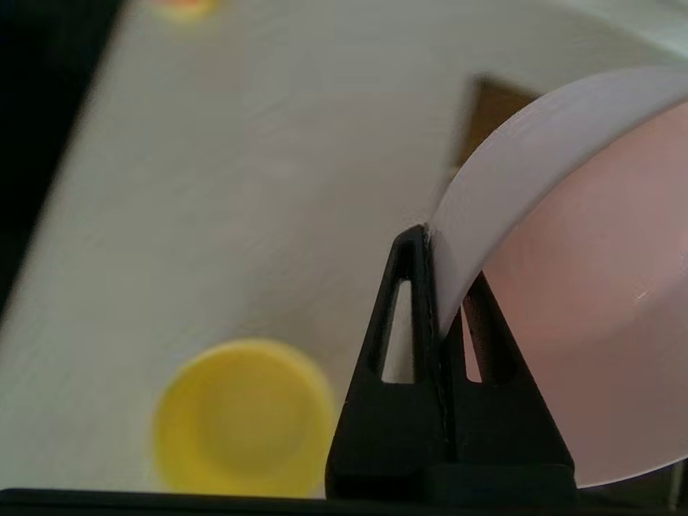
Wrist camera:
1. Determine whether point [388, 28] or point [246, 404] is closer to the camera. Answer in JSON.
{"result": "point [246, 404]"}
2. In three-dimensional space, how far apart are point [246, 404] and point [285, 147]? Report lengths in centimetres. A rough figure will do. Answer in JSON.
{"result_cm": 21}
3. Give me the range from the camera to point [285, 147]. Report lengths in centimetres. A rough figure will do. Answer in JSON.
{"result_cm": 39}
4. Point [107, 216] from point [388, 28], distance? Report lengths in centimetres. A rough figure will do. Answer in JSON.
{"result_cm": 28}
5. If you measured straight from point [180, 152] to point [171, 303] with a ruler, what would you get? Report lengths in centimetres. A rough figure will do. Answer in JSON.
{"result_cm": 12}
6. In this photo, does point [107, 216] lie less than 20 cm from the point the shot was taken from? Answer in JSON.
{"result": false}
